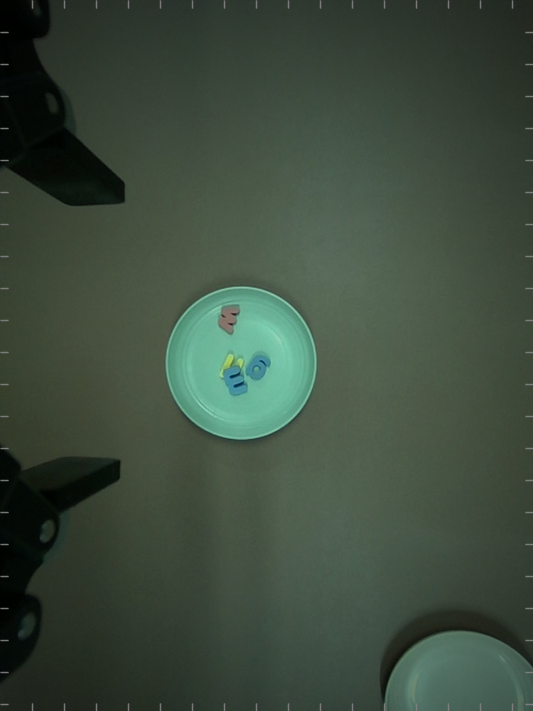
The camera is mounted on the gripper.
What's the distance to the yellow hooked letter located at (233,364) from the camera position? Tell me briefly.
That's 23.0 in.
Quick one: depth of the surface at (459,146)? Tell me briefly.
It's about 22.2 in away.
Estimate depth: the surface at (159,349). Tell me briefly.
About 23.7 in.
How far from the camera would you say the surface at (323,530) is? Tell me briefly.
Around 22.8 in.
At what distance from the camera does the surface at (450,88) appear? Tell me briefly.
The surface at (450,88) sits about 22.3 in away.
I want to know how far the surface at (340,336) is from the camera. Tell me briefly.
Somewhere near 22.8 in.
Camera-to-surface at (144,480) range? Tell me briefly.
It's roughly 23.7 in from the lens.
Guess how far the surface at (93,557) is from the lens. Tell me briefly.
Its depth is about 24.0 in.
